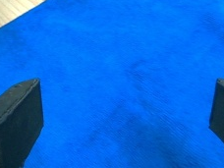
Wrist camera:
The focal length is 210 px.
The range from the camera to the cloth located at <136, 65> is 181 mm.
Of the point at <190, 130> and the point at <27, 15>, the shallower in depth is the point at <190, 130>.
In this image, the depth of the point at <66, 79> is roughly 178 mm.
From the viewpoint of this photo, the point at <29, 19> is 221 mm away.
When the point at <44, 12> and the point at <159, 39> are compared by distance to the camera, the closer is the point at <159, 39>.
The range from the camera to the point at <16, 46> is 201 mm.
